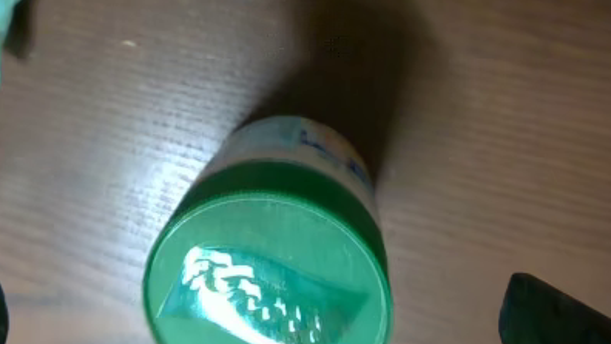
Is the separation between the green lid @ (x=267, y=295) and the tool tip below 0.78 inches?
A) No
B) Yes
A)
